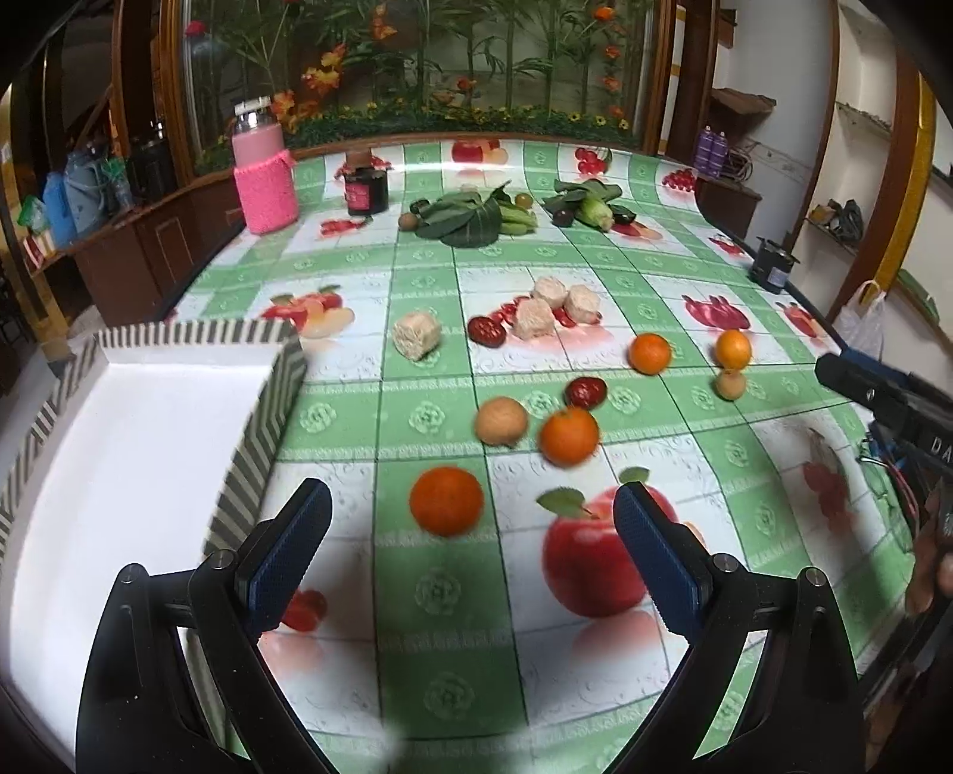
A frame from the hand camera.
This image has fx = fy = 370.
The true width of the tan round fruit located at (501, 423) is 2.7 centimeters.
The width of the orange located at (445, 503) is 3.1 centimeters.
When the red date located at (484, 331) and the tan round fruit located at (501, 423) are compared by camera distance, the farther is the red date.
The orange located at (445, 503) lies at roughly 14.7 centimeters from the camera.
